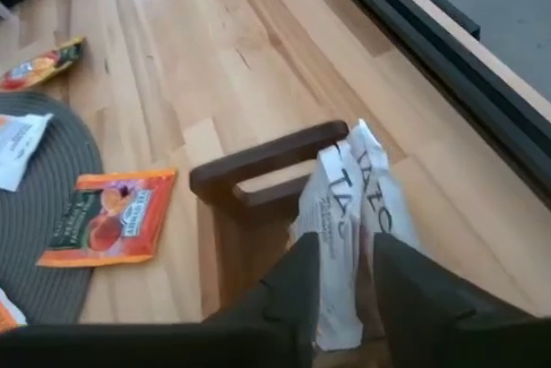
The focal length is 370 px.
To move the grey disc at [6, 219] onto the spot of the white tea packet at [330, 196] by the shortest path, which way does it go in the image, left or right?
right
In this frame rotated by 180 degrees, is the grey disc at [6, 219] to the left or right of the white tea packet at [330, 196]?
right
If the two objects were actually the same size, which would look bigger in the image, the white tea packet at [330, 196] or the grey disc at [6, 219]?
the white tea packet
